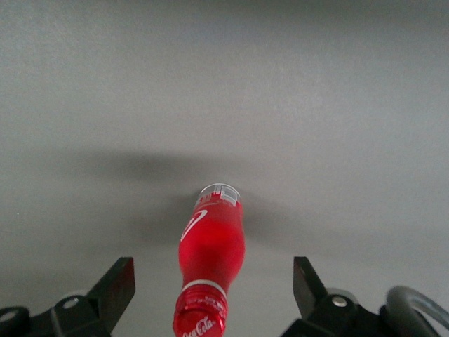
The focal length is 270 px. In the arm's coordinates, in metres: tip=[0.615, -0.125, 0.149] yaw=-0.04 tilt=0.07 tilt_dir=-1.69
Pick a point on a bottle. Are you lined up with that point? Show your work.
Bottle: at (211, 260)
Where the gripper would land: (212, 246)
Gap right in the image ≈ -0.001 m
Gap up in the image ≈ -0.006 m
Image right, in the arm's axes = (cos(yaw), sin(yaw)) = (cos(-0.04), sin(-0.04)) = (0.999, -0.040)
Image up, in the arm's axes = (-sin(yaw), cos(yaw)) = (0.040, 0.999)
Move = gap right · image right + gap up · image up = -0.001 · (0.999, -0.040) + (-0.006) · (0.040, 0.999) = (-0.001, -0.006) m
Target = tip + move = (0.615, -0.125) + (-0.001, -0.006) = (0.614, -0.131) m
Length of the move = √((-0.001)² + (-0.006)²) = 0.006 m
Lined up (within 0.02 m)? 0.006 < 0.02, so yes
